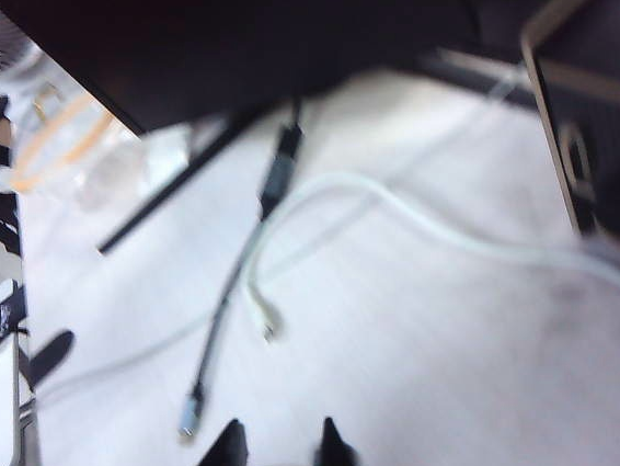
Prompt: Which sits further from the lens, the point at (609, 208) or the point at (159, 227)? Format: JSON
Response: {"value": "point at (159, 227)"}

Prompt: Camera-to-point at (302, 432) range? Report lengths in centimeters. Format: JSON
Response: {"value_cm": 27.5}

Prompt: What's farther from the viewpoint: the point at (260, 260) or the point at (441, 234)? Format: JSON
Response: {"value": "point at (260, 260)"}

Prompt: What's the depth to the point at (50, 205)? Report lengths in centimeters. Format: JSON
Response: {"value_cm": 68.6}

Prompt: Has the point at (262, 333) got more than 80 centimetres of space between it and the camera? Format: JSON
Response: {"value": false}

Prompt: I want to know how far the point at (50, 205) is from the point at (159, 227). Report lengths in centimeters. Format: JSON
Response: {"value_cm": 27.7}

